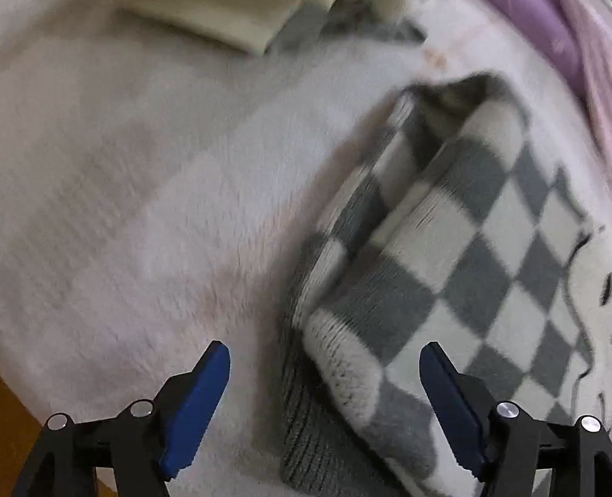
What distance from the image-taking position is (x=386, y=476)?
0.473 feet

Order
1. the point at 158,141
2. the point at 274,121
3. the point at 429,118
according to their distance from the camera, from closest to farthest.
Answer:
the point at 158,141
the point at 274,121
the point at 429,118

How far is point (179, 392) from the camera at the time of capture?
3.05 inches

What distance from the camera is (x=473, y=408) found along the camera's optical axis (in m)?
0.068

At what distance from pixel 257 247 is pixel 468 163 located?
135mm

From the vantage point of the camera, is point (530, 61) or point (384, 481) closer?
point (384, 481)

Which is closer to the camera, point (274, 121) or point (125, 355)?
point (125, 355)

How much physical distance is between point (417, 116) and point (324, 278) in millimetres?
151

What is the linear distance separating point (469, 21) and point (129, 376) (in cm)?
56.4

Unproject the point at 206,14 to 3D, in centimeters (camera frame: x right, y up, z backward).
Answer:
(-8.0, 18.1, -18.5)

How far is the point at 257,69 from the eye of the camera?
0.648 ft

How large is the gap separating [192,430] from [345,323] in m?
0.083

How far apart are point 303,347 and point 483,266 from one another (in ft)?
0.373

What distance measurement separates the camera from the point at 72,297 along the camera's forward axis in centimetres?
13.4

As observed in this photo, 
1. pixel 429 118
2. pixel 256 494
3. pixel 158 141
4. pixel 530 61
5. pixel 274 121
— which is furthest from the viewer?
pixel 530 61

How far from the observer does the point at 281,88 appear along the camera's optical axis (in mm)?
199

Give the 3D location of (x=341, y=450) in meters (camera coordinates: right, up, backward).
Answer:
(0.017, -0.107, -0.142)

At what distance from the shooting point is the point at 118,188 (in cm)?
15.4

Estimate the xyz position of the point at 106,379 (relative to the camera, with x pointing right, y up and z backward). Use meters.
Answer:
(-0.106, -0.067, -0.130)

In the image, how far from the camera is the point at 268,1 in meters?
0.181

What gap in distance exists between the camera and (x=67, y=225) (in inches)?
5.51

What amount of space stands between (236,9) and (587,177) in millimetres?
517

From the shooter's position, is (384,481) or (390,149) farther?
(390,149)
